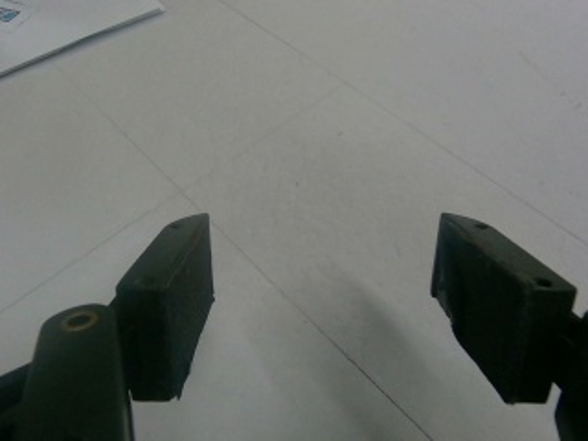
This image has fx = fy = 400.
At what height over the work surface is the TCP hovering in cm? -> The fingertips are 2.3cm off the work surface.
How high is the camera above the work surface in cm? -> The camera is 12.1cm above the work surface.
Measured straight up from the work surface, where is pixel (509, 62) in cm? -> Pixel (509, 62) is 0.0cm above the work surface.
